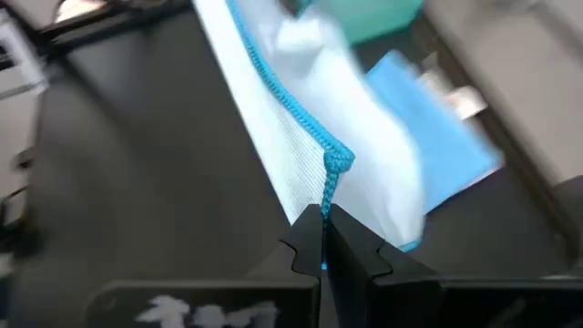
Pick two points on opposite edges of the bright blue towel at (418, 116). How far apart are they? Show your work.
Physical size: about 21.3 cm
Endpoints: (381, 58), (464, 188)
Apparent size = sqrt((464 - 381)^2 + (188 - 58)^2) = 154 px
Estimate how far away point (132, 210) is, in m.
0.446
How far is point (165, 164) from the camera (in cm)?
47.1
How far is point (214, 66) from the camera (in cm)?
54.6
